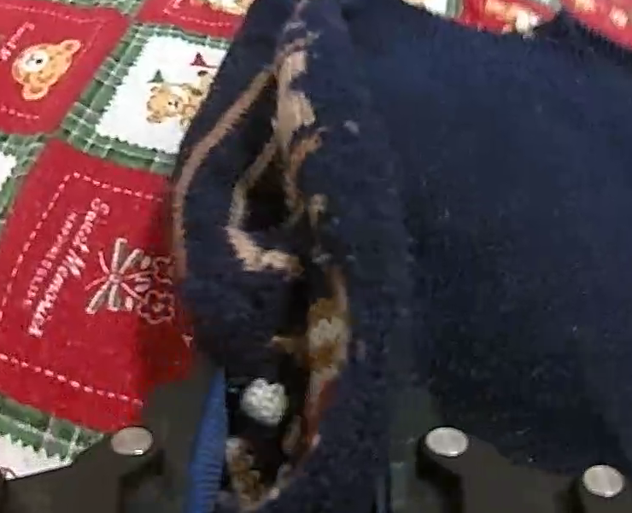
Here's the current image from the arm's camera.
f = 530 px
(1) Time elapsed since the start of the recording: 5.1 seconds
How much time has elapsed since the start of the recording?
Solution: 5.1 seconds
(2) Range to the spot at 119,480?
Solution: 69 millimeters.
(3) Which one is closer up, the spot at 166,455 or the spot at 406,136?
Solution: The spot at 166,455.
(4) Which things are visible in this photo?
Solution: A navy knitted garment, a patterned fabric with teddy bears, and dark gripper parts with silver round fasteners are visible.
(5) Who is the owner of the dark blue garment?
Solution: The photo does not show who owns the garment, so this cannot be determined.
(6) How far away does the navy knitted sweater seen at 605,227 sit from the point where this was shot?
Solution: 176 millimeters.
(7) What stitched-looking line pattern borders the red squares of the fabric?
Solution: White dashed lines
